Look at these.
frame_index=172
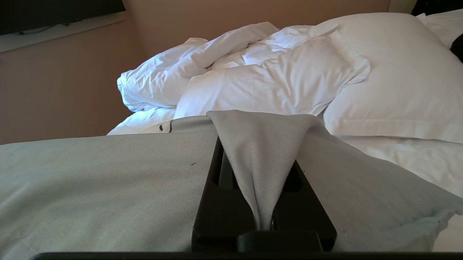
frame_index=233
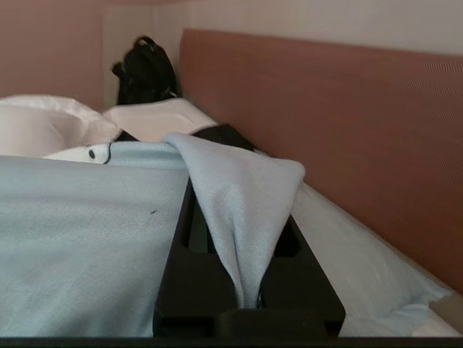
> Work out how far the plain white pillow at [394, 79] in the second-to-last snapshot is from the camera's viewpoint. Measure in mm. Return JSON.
{"estimate_mm": 645}
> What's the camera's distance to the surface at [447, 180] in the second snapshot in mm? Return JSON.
{"estimate_mm": 449}
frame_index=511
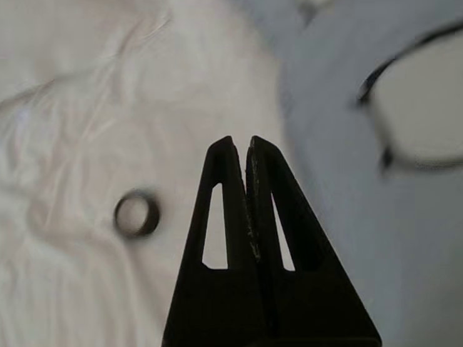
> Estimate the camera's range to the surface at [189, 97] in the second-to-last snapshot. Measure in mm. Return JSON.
{"estimate_mm": 1442}
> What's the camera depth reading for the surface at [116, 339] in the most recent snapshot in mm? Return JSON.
{"estimate_mm": 427}
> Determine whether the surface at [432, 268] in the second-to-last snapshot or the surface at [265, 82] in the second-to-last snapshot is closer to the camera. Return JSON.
{"estimate": "surface at [432, 268] in the second-to-last snapshot"}
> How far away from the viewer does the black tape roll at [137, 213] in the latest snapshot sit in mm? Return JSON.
{"estimate_mm": 468}
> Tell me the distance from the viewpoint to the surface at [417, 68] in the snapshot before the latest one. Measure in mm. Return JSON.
{"estimate_mm": 466}
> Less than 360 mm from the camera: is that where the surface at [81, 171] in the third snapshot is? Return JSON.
{"estimate": false}
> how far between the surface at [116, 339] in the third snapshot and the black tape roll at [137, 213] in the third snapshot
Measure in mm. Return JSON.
{"estimate_mm": 137}
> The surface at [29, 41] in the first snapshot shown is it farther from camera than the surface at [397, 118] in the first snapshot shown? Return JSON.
{"estimate": true}
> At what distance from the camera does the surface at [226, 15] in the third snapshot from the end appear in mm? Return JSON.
{"estimate_mm": 2283}
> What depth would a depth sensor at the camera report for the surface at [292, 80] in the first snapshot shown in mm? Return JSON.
{"estimate_mm": 830}
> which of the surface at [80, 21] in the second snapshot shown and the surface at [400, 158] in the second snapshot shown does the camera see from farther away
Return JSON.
{"estimate": "surface at [80, 21] in the second snapshot shown"}
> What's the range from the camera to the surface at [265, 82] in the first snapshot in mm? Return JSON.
{"estimate_mm": 867}
